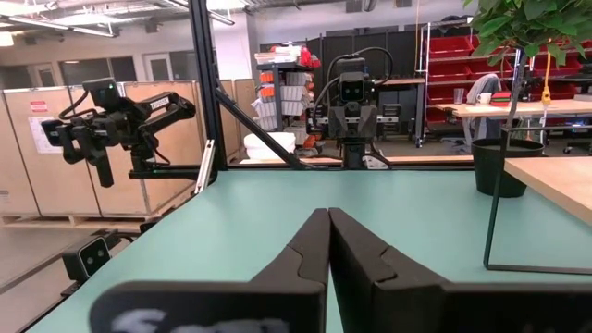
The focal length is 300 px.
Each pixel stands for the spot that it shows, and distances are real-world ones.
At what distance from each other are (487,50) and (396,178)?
31.0 centimetres

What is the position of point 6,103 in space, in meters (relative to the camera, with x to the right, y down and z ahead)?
(-2.162, -0.479, 2.206)

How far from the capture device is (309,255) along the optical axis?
69 millimetres

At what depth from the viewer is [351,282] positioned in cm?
7.5

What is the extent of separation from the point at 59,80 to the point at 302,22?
3.62 m

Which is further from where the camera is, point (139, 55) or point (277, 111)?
point (139, 55)

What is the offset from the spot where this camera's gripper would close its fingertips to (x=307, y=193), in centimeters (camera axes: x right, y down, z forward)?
(1.0, 3.7, 53.4)

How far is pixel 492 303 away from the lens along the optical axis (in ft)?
0.11

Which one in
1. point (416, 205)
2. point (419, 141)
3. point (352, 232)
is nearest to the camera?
point (352, 232)

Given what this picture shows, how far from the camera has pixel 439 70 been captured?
12.365 ft

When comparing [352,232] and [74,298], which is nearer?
[352,232]

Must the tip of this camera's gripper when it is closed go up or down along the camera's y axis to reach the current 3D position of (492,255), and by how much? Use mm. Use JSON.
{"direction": "down", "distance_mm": 100}

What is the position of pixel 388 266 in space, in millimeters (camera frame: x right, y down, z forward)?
(19, 21, 63)

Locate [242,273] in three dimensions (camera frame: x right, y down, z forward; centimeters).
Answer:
(-7.3, 14.0, 39.7)

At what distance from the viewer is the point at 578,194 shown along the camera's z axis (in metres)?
0.23

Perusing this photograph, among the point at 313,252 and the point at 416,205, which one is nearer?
the point at 313,252

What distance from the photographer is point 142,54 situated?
434.5cm

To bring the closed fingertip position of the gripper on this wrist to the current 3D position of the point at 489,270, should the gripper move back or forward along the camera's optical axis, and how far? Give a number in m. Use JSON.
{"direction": "forward", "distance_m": 0.263}

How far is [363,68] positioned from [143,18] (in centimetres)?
473.5

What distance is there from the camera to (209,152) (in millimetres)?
769

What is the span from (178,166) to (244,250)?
516 millimetres

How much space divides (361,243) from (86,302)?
42.0 cm

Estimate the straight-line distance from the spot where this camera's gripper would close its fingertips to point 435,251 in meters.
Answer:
0.37

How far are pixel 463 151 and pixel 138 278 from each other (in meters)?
3.35

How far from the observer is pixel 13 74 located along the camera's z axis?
163.69 inches

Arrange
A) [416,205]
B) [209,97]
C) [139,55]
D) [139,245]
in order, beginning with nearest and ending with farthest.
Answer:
[139,245] < [416,205] < [209,97] < [139,55]

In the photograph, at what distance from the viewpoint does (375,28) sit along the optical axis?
4.30 meters
